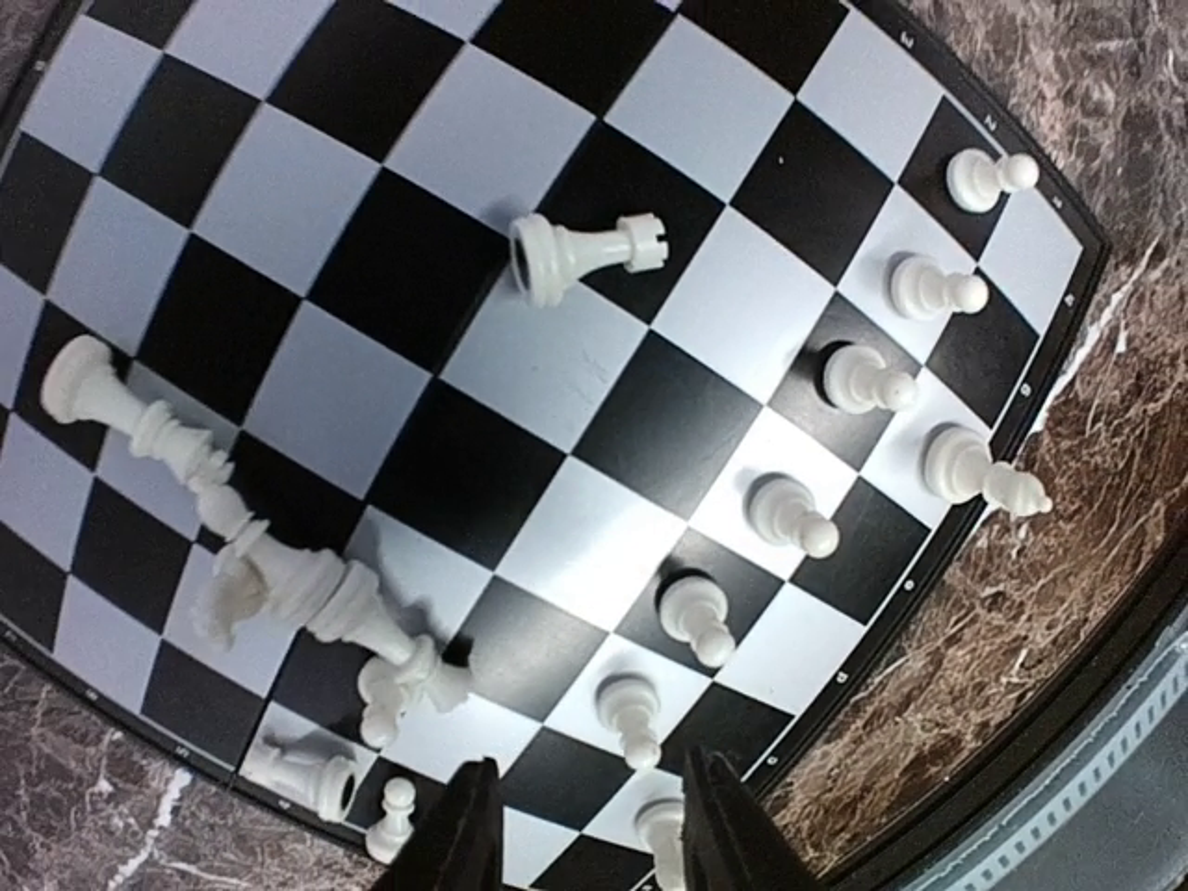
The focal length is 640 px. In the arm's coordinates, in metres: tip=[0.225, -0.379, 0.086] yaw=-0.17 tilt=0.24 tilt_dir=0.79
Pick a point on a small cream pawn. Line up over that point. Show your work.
Small cream pawn: at (385, 830)
Going straight down, the gripper lands at: (559, 631)
Gap right in the image ≈ -0.050 m
Gap up in the image ≈ -0.056 m
Image right, in the arm's axes = (cos(yaw), sin(yaw)) = (cos(-0.17), sin(-0.17)) = (0.986, -0.169)
Image up, in the arm's axes = (-sin(yaw), cos(yaw)) = (0.169, 0.986)
Move = gap right * image right + gap up * image up = -0.050 * (0.986, -0.169) + (-0.056) * (0.169, 0.986) = (-0.059, -0.047) m
Target = tip + move = (0.225, -0.379) + (-0.059, -0.047) = (0.166, -0.426) m
Distance to move = sqrt((-0.059)^2 + (-0.047)^2) = 0.075 m
Lined up already (within 0.02 m)? 0.075 >= 0.02, so no
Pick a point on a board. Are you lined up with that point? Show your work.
Board: at (266, 195)
Going straight down, the gripper lands at: (559, 631)
Gap right in the image ≈ -0.058 m
Gap up in the image ≈ 0.101 m
Image right, in the arm's axes = (cos(yaw), sin(yaw)) = (cos(-0.17), sin(-0.17)) = (0.986, -0.169)
Image up, in the arm's axes = (-sin(yaw), cos(yaw)) = (0.169, 0.986)
Move = gap right * image right + gap up * image up = -0.058 * (0.986, -0.169) + 0.101 * (0.169, 0.986) = (-0.040, 0.109) m
Target = tip + move = (0.225, -0.379) + (-0.040, 0.109) = (0.185, -0.270) m
Distance to move = sqrt((-0.040)^2 + 0.109^2) = 0.116 m
Lined up (within 0.02 m)? 0.116 >= 0.02, so no
